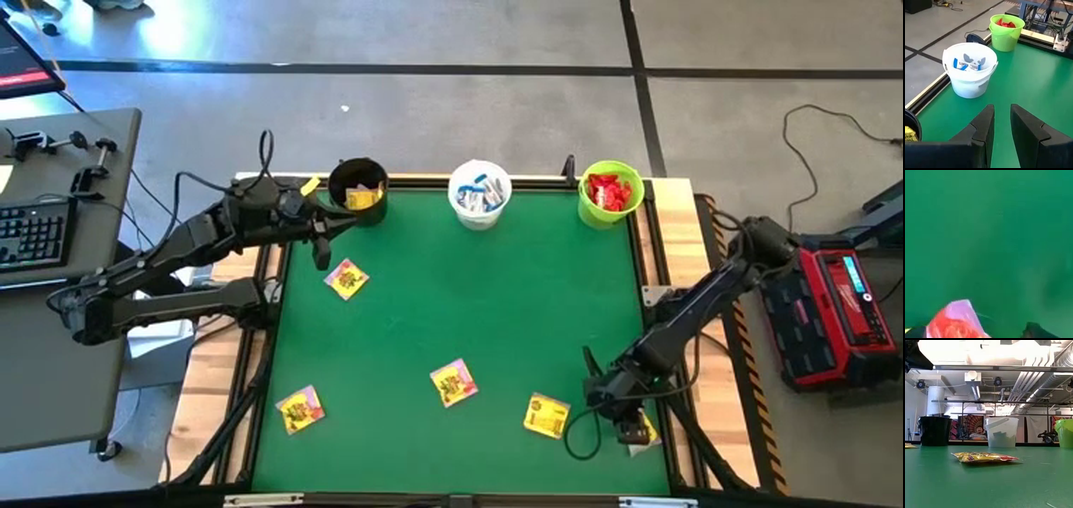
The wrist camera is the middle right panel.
Tell me if point (x=926, y=309) is farther away than point (x=997, y=229).
Answer:
Yes.
Find the distance between point (x=926, y=309) and point (x=967, y=247). Tell me briefly.
Answer:
It comes to 4.1 centimeters.
What depth does the camera see point (x=1014, y=315) at? Tell me briefly.
Answer:
Somewhere near 12.6 centimeters.
What's the depth to point (x=1003, y=182)? Tell me briefly.
Answer:
Somewhere near 10.9 centimeters.
Point (x=967, y=247): less than 7 centimeters from camera?
Answer:
No.
Tell me how far it is between point (x=1014, y=315) and point (x=984, y=221). Tell me briefly.
Answer:
~4.1 centimeters
Find the distance between point (x=1007, y=238) and the camera. Tell me briefly.
Answer:
11.6 centimeters from the camera.
Distance from camera to point (x=984, y=221): does it exceed 5 centimeters?
Answer:
Yes.
